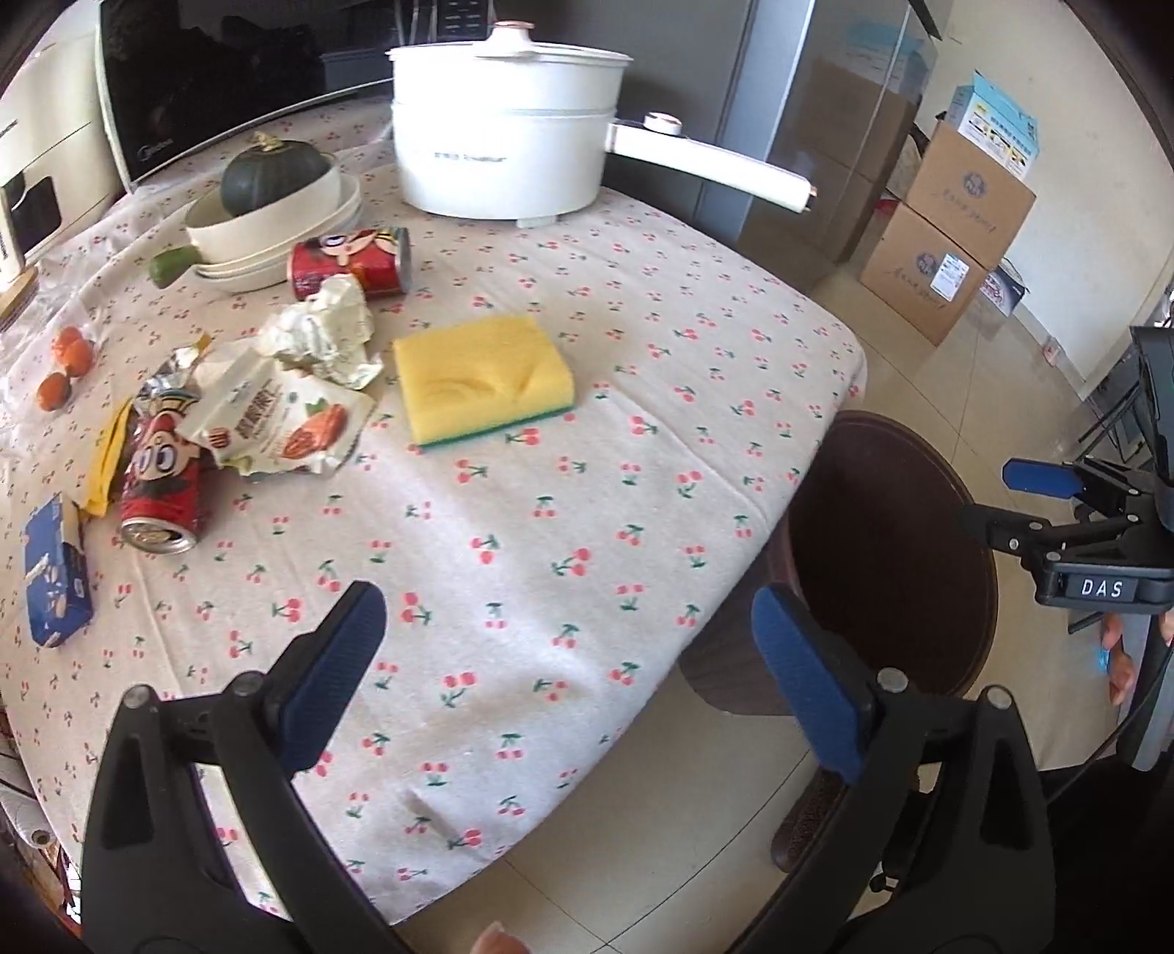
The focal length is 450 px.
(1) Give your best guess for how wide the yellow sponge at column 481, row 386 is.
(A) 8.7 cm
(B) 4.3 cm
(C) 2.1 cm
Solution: A
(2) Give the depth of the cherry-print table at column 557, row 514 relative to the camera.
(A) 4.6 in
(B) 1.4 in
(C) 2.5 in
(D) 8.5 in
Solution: D
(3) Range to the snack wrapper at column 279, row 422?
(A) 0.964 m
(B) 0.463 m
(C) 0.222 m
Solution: C
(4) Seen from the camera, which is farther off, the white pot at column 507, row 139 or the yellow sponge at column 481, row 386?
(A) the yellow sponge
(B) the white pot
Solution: B
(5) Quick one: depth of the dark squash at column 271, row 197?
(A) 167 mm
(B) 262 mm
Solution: B
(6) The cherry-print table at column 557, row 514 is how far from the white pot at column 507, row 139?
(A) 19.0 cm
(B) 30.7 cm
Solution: B
